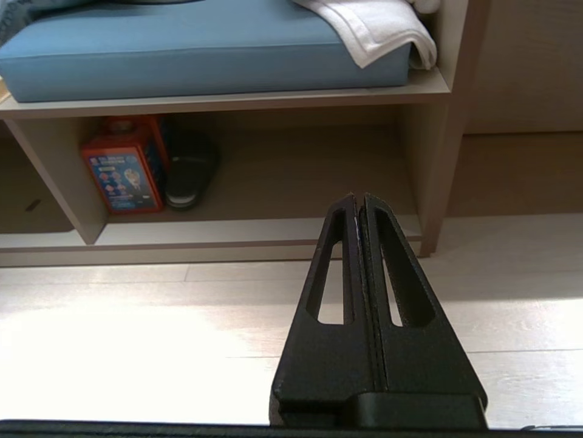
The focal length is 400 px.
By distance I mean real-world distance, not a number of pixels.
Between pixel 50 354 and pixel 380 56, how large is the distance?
2.889ft

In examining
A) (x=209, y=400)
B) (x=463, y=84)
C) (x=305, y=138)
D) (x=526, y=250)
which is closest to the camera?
(x=463, y=84)

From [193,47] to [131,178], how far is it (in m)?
0.414

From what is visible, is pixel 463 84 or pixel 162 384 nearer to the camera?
pixel 463 84

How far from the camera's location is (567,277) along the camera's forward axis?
85.6 cm

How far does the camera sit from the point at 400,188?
1021 millimetres

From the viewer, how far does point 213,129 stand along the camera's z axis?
4.190ft

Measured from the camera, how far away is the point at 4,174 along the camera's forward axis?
123.3cm

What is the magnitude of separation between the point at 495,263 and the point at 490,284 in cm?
6.8

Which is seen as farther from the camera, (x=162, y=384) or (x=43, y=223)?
(x=43, y=223)

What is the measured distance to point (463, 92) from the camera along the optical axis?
657 mm

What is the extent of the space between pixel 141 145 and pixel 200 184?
166 millimetres

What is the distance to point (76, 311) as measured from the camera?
94.2 cm

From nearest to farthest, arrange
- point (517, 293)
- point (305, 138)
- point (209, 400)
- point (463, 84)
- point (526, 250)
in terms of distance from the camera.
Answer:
point (463, 84) → point (209, 400) → point (517, 293) → point (526, 250) → point (305, 138)

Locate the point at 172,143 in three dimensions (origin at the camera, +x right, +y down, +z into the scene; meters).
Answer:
(-0.319, -0.206, 1.113)

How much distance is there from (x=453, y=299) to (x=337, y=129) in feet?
2.090

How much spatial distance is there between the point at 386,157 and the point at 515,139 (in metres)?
0.468

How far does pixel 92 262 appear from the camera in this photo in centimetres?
102.7

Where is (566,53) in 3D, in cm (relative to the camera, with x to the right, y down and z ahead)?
(77.9, -46.8, 106.2)

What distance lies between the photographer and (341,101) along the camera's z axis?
2.262ft

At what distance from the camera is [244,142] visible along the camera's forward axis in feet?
4.045

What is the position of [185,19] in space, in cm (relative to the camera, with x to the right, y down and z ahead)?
(-18.8, -35.8, 73.4)

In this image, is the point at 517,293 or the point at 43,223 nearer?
the point at 517,293
